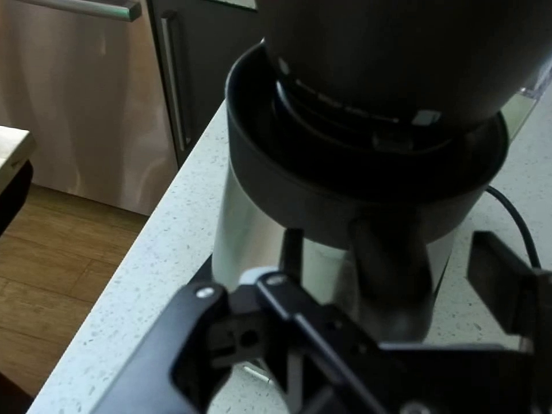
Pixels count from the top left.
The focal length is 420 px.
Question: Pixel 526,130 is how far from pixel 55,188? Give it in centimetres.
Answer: About 145.5 cm

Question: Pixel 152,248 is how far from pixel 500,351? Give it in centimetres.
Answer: About 33.2 cm

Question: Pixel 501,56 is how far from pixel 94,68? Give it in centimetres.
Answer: About 101.1 cm

